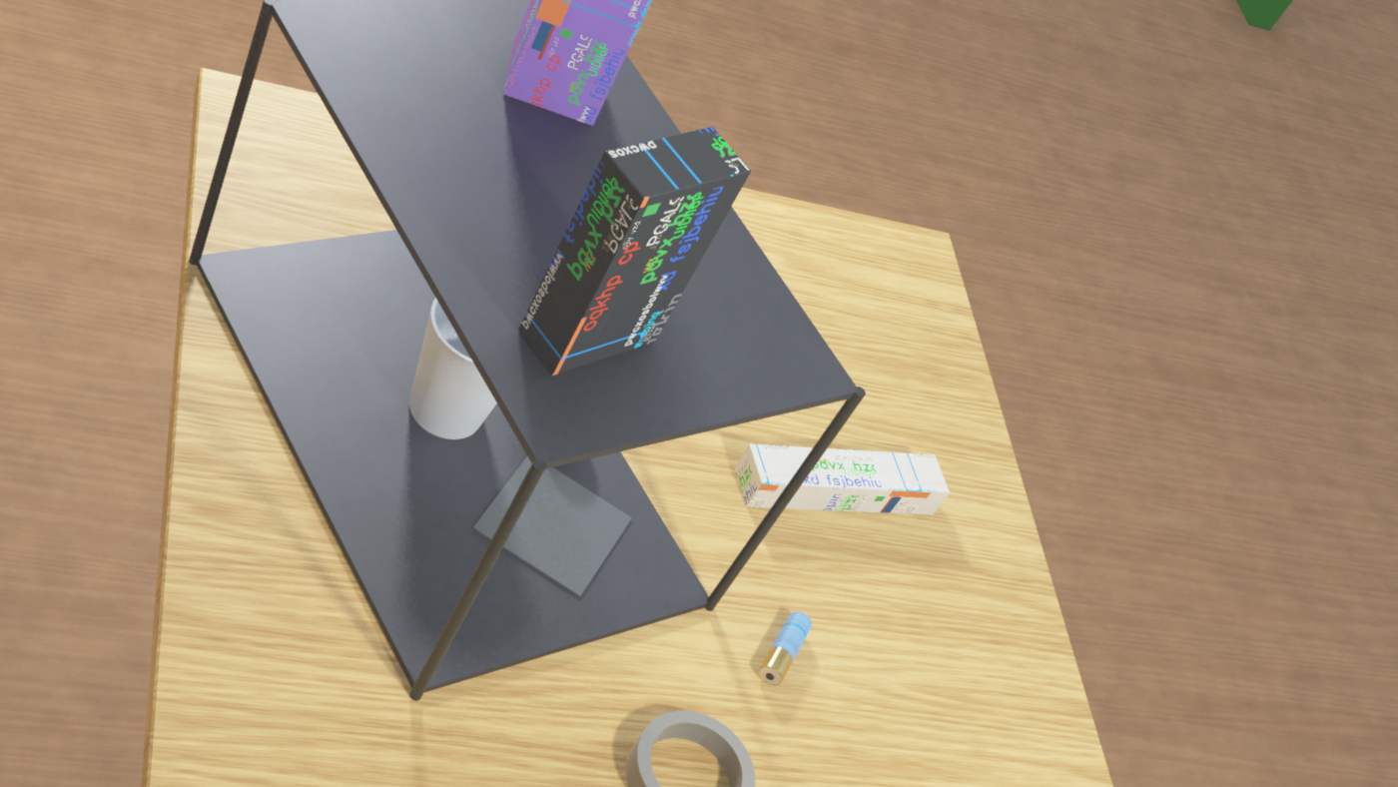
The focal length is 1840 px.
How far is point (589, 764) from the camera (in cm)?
139.6
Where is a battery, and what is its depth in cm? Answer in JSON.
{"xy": [785, 648], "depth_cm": 151.8}
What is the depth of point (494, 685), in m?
1.41
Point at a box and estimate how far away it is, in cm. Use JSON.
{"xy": [632, 247], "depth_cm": 116.1}
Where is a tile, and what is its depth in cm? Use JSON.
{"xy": [557, 527], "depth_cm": 152.1}
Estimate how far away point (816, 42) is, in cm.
363.9
